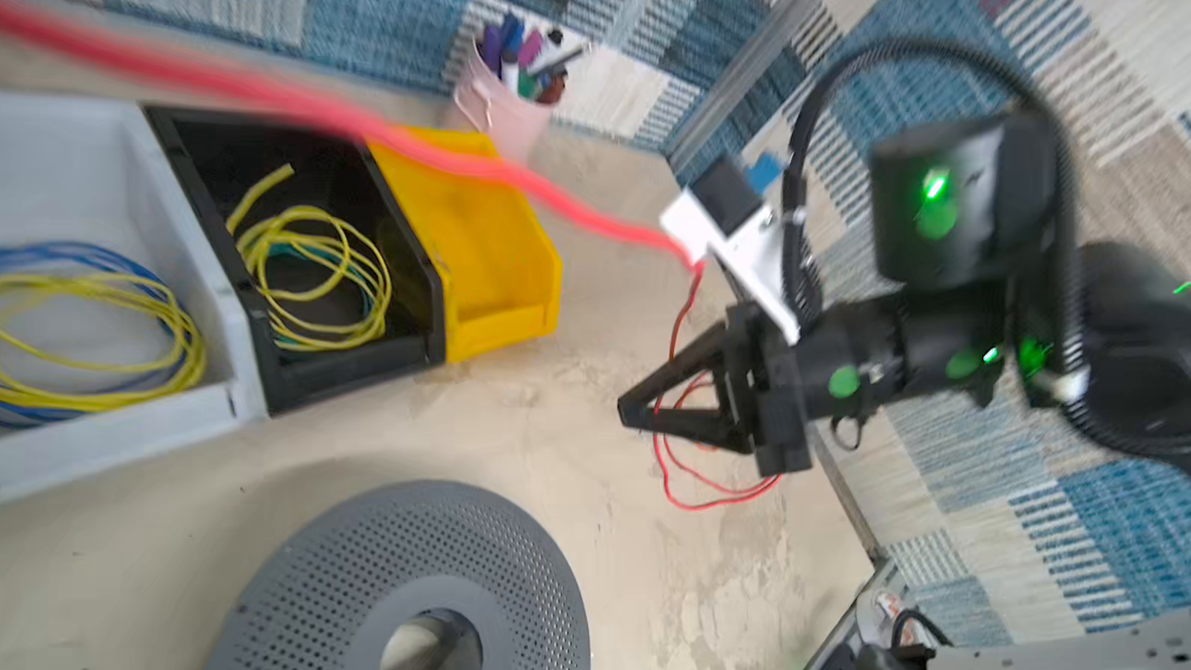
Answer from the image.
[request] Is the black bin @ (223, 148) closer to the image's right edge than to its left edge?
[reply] No
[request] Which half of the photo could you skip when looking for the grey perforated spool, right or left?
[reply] Right
